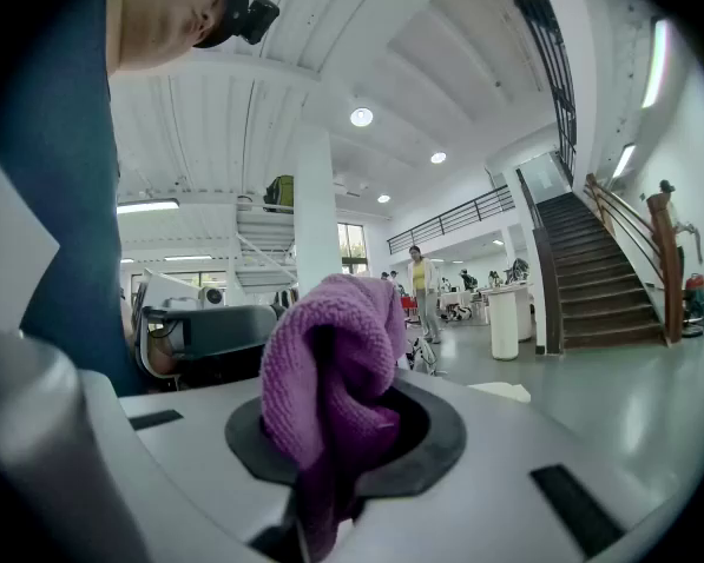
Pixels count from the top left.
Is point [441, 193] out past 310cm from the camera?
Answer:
yes
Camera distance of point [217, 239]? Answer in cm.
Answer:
351.4cm
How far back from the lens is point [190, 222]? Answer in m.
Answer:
2.642m
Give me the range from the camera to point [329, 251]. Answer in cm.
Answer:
114.6cm
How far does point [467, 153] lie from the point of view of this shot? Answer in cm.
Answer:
484.9cm
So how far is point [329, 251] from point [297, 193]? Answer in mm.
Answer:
486mm
